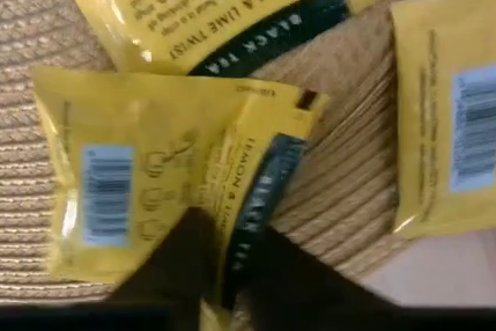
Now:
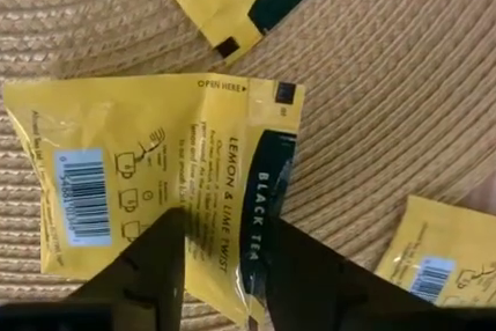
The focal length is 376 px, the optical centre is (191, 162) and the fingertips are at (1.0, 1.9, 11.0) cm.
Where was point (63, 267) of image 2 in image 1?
[71, 267]
